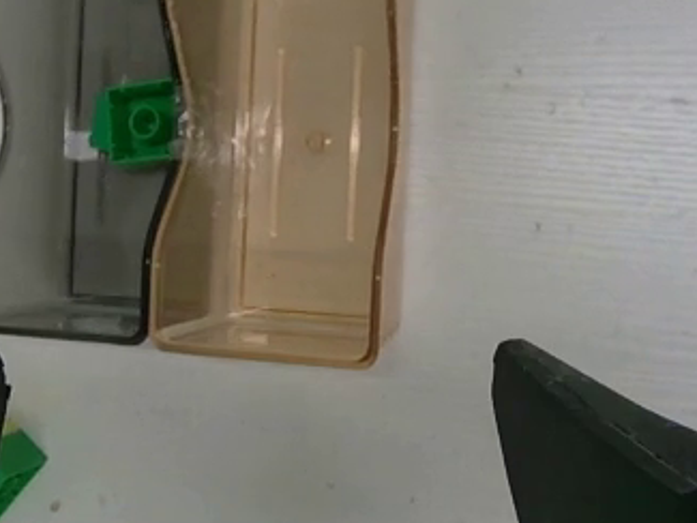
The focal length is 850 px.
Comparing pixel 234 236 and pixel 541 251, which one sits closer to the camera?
pixel 541 251

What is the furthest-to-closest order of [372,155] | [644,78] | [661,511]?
1. [372,155]
2. [644,78]
3. [661,511]

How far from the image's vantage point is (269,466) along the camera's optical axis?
0.349 metres

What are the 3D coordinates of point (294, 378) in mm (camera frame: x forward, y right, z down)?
(346, -22, 48)

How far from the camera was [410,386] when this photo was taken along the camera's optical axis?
336mm

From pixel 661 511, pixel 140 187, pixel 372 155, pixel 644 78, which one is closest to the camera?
pixel 661 511

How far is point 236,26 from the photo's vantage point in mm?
345

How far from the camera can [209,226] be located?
0.327 meters

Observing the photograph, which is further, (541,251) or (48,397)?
(48,397)

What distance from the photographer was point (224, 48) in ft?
1.099

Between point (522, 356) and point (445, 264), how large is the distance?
197 millimetres

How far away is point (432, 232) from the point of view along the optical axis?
333 mm

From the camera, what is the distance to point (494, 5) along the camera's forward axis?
327 millimetres

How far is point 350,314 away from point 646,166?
0.123m

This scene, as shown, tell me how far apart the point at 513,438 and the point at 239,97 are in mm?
241

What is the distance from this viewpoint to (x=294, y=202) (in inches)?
13.56

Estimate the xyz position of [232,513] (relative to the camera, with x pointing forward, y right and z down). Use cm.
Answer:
(35.3, -4.9, 10.6)

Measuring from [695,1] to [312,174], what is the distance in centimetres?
15.4

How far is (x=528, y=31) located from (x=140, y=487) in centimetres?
24.6

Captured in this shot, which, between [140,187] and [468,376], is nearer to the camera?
[468,376]

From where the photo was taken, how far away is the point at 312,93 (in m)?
0.342

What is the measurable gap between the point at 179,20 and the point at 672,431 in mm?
239

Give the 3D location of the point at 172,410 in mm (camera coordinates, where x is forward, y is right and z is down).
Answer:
(358, -76, 64)
